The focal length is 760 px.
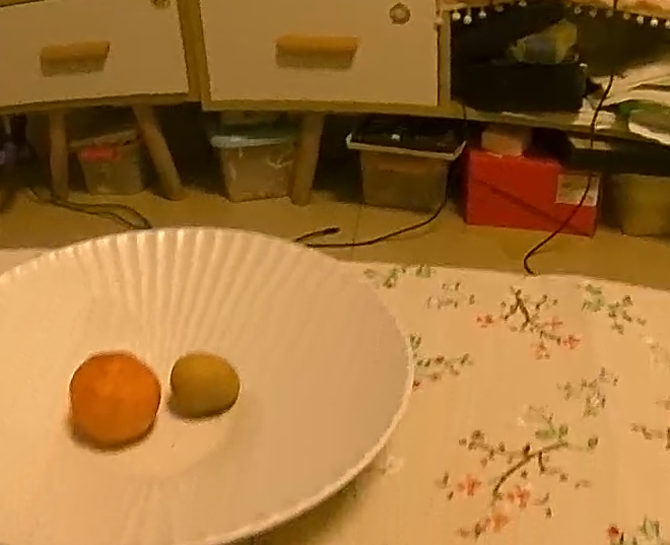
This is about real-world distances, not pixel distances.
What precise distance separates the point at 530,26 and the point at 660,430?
2.897ft

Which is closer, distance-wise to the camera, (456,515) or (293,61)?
(456,515)

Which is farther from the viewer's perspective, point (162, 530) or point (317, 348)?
point (317, 348)

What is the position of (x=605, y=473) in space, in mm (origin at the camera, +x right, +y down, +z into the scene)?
(112, 73, 286)

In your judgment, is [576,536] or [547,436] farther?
[547,436]

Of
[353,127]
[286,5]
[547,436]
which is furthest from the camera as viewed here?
[353,127]

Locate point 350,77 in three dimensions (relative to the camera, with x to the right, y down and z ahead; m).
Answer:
(0.035, -0.302, 1.149)

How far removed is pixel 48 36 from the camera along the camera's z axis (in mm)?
1149

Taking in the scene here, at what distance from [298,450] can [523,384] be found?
122 millimetres

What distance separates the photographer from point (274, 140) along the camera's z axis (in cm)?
124.7

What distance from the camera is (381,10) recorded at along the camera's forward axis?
1.090 m

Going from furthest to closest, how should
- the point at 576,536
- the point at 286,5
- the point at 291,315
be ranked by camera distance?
the point at 286,5 → the point at 291,315 → the point at 576,536

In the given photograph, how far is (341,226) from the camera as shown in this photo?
122.0 cm

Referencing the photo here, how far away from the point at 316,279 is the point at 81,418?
124 mm

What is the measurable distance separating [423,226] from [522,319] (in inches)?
33.47

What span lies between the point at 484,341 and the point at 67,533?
221 millimetres

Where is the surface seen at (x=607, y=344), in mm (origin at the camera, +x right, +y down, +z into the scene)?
(136, 29, 358)

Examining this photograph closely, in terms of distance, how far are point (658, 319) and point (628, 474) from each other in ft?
0.418

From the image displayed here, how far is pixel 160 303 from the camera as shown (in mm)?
353

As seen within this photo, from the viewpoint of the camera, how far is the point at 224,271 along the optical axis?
0.363 metres

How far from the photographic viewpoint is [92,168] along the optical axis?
51.71 inches

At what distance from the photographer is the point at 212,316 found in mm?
349

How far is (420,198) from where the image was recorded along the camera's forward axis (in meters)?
1.260
